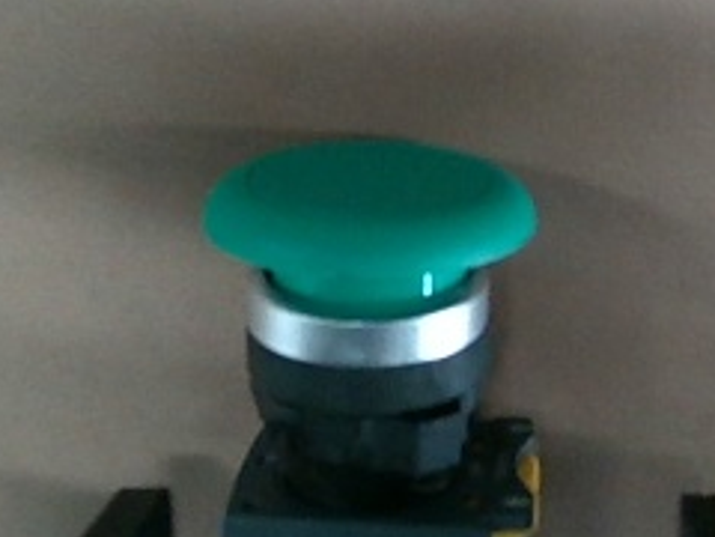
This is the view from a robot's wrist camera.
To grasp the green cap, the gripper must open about 37 millimeters.
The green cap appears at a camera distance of 128 millimeters.
